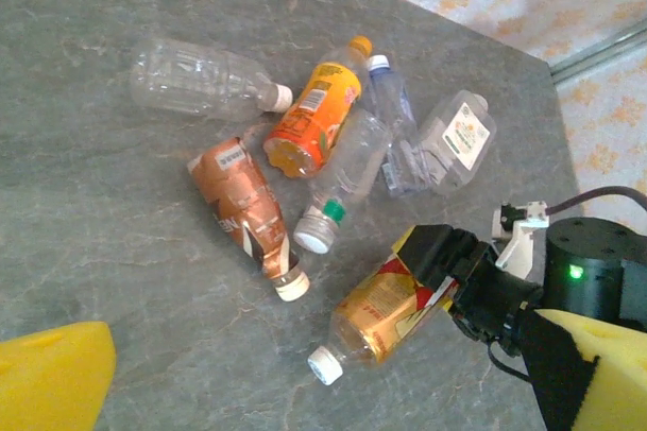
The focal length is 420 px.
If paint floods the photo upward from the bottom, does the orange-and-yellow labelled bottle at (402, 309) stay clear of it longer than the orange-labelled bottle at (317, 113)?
no
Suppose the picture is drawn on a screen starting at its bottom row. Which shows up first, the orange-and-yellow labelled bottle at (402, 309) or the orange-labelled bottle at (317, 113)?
the orange-and-yellow labelled bottle
